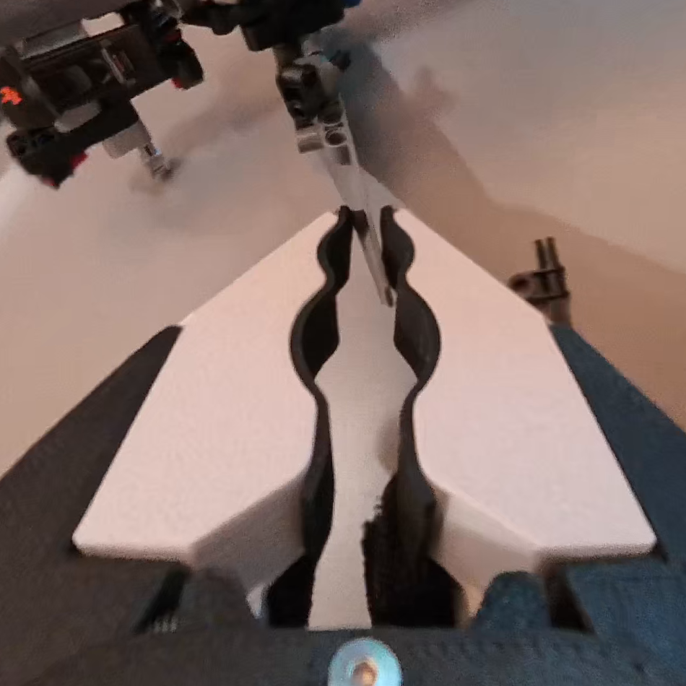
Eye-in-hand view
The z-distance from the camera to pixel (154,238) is 208 mm.
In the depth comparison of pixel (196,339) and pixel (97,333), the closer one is pixel (196,339).
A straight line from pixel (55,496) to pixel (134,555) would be 14 mm long.
